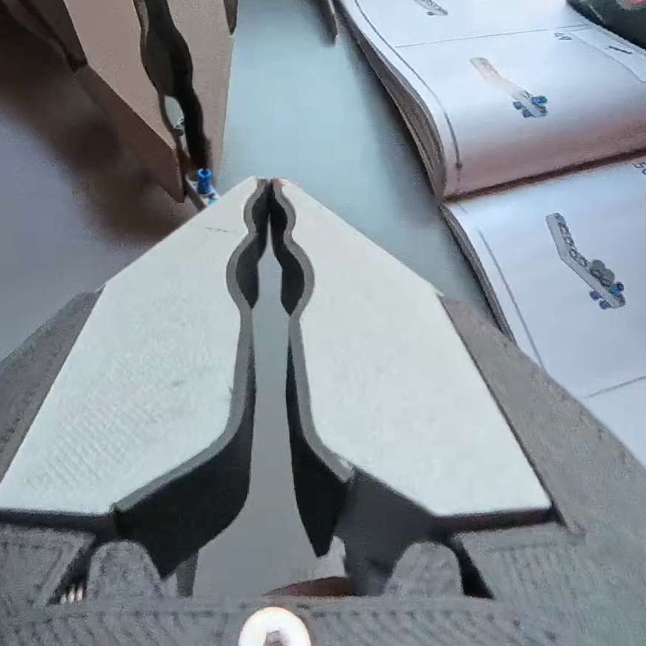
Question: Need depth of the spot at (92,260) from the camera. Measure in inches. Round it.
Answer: I'd say 9 inches.

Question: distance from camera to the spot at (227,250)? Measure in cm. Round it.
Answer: It's roughly 10 centimetres from the lens.

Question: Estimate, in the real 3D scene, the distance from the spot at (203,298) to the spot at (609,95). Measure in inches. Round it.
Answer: I'd say 10 inches.

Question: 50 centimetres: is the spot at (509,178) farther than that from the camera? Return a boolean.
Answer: false

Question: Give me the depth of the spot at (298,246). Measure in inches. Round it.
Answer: Roughly 4 inches from the viewpoint.

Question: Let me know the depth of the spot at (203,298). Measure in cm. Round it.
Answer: It's about 9 centimetres away.

